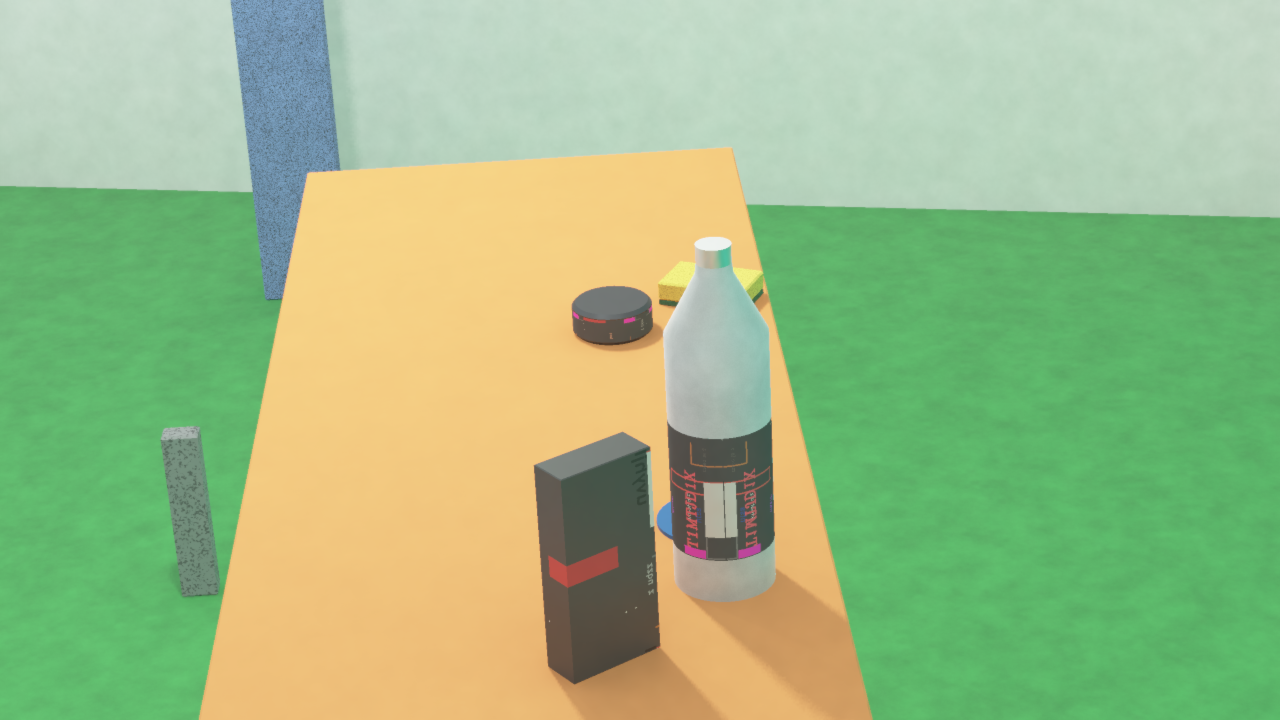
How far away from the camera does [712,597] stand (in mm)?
2159

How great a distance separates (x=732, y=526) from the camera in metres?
2.129

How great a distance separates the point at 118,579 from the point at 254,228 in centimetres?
156.0

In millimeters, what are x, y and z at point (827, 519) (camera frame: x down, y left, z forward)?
(267, -314, 4244)

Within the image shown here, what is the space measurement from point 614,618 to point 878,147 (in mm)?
3523

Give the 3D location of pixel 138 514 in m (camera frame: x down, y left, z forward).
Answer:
(0.266, 0.865, 4.375)

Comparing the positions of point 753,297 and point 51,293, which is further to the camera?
point 51,293

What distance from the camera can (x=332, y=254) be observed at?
2.920 metres

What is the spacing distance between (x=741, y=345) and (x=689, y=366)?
0.046m

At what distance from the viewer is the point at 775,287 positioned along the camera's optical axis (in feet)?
16.903

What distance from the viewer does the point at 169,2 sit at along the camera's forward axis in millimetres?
5636

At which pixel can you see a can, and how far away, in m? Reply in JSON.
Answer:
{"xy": [612, 315], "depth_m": 2.638}

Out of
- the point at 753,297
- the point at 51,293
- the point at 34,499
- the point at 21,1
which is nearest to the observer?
the point at 753,297

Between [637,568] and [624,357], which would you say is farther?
[624,357]

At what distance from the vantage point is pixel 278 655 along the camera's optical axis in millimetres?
2112

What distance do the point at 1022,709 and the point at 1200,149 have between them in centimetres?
200.4

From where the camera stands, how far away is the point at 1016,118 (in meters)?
5.386

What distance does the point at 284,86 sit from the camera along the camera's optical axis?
5.021m
